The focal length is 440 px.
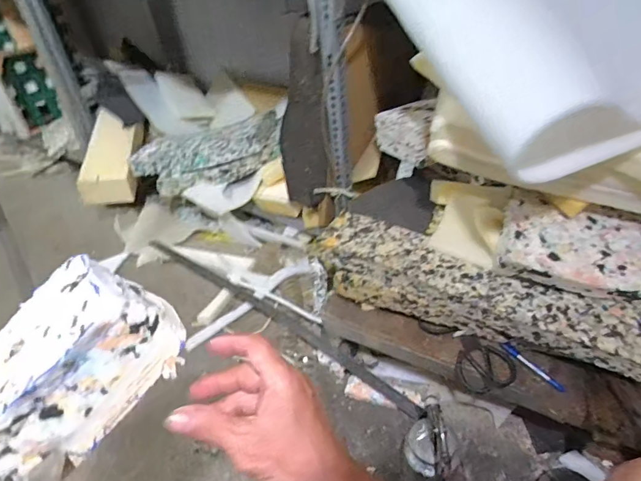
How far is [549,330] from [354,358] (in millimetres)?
443

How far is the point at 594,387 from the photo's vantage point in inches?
28.94

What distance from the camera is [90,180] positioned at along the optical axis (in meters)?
1.469

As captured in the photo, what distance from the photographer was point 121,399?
0.343 metres

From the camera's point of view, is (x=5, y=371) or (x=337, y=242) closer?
(x=5, y=371)

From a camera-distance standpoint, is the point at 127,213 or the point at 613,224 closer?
the point at 613,224

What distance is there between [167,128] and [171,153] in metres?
0.476

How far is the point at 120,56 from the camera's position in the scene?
87.05 inches

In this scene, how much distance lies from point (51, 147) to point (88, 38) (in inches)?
23.23

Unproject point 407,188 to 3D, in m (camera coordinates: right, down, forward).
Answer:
(0.224, -0.132, 1.104)

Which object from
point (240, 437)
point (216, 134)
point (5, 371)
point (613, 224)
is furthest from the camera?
point (216, 134)

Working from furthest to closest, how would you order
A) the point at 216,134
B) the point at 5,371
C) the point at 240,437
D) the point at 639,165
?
the point at 216,134, the point at 639,165, the point at 5,371, the point at 240,437

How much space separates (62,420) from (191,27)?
2043 millimetres

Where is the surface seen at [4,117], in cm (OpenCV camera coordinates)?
(-149.6, -58.8, 223.7)

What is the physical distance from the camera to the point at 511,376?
775 millimetres

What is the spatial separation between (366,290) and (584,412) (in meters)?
0.448

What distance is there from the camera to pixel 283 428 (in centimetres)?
30.5

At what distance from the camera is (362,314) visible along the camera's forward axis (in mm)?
915

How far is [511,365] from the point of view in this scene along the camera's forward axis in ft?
2.607

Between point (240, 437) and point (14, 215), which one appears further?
point (14, 215)

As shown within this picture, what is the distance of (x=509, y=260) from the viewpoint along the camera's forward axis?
0.766 metres

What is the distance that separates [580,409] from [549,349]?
4.42 inches

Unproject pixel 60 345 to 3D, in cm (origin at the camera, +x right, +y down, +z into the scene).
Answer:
(-17.3, 7.0, 31.1)
